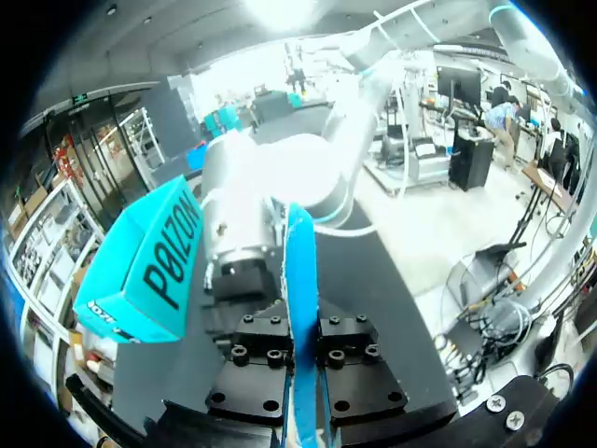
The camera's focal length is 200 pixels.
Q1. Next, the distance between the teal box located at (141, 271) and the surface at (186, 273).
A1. I'd say 143 mm.

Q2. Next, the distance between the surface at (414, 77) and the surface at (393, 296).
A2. I'd say 1830 mm.

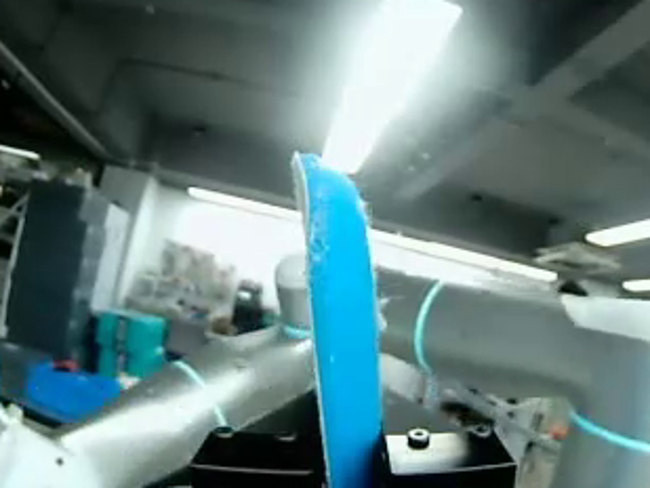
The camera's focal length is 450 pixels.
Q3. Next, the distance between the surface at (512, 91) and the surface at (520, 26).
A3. I'd say 421 mm.

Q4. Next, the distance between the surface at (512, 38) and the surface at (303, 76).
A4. I'd say 1572 mm.

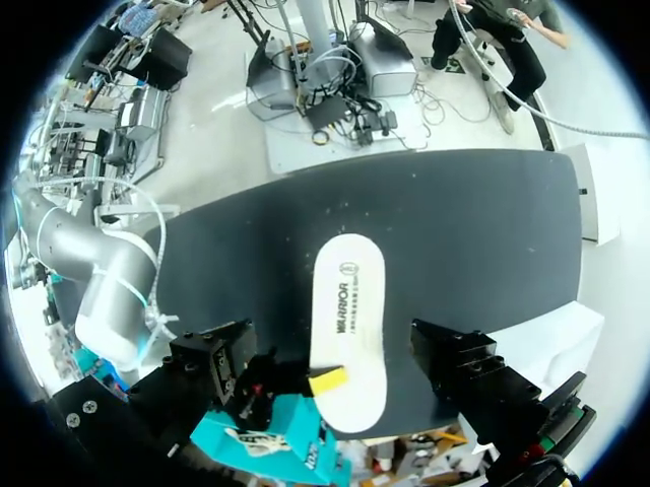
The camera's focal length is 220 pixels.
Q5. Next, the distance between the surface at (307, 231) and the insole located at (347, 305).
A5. I'd say 189 mm.

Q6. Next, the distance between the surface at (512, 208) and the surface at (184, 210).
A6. I'd say 1620 mm.

